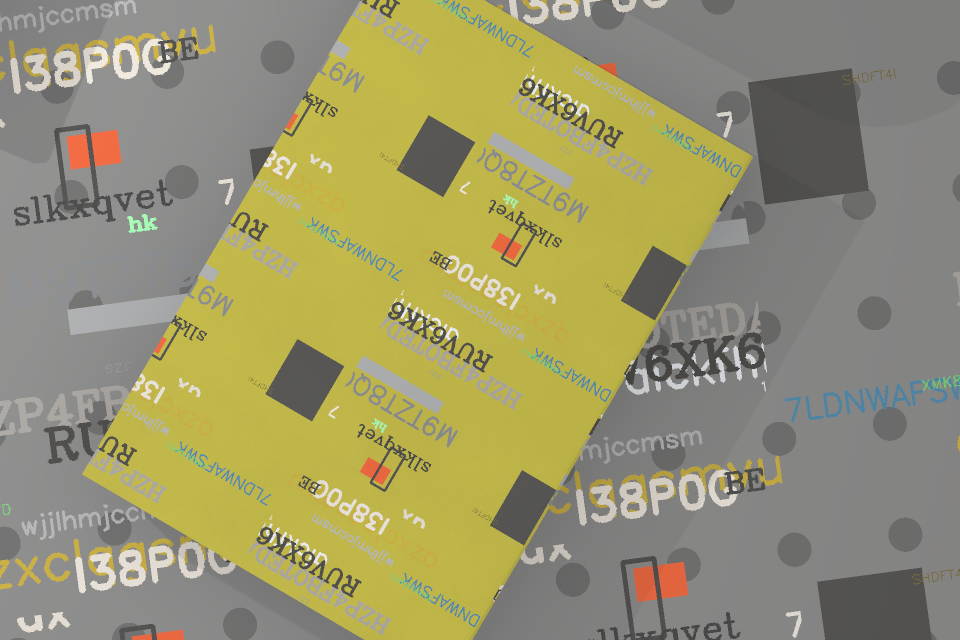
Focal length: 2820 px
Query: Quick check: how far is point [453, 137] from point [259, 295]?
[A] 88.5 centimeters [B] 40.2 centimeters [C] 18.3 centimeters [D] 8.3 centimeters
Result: [D] 8.3 centimeters
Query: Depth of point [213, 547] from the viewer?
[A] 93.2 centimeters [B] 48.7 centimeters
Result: [A] 93.2 centimeters
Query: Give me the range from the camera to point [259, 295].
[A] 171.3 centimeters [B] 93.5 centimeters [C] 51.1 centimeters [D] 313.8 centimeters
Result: [B] 93.5 centimeters
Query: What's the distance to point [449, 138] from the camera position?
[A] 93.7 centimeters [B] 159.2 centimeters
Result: [A] 93.7 centimeters
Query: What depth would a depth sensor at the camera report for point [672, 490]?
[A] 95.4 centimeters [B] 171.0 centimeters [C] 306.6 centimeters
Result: [A] 95.4 centimeters
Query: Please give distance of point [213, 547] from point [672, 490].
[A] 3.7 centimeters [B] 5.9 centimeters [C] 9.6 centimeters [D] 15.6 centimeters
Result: [D] 15.6 centimeters
